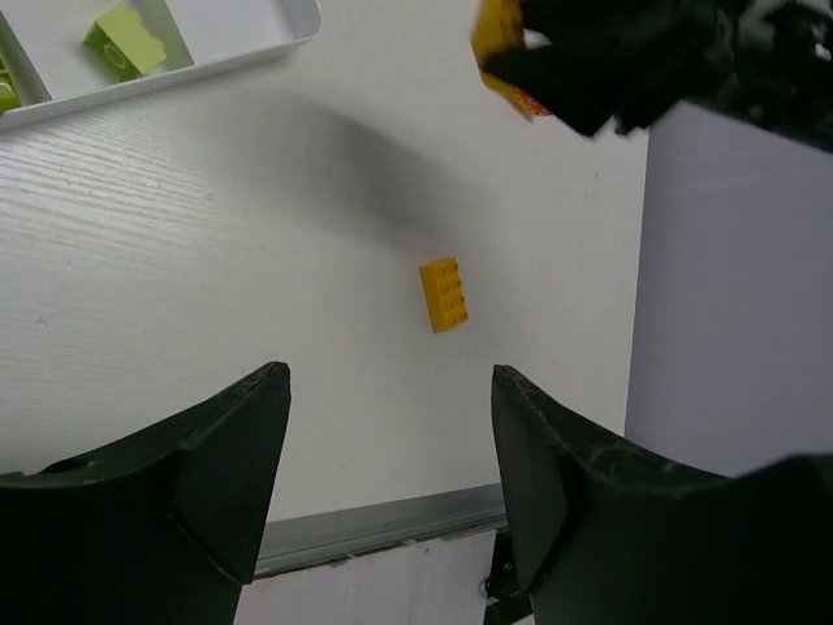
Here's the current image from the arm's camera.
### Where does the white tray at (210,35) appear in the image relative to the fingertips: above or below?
above

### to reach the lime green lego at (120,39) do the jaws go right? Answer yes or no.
no

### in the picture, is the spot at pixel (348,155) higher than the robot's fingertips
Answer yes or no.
yes

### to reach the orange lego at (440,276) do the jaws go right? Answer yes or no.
yes

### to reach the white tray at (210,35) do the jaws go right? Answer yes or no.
no

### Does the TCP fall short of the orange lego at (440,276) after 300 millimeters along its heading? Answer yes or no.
no

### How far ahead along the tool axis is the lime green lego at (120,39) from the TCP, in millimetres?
201 millimeters

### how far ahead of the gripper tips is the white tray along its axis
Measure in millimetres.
269 millimeters

